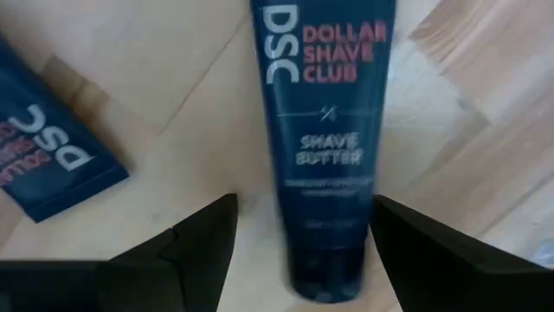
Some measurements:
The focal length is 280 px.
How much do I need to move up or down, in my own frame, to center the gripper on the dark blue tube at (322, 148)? 2.8 cm up
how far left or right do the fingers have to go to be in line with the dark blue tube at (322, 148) 0.4 cm to the right
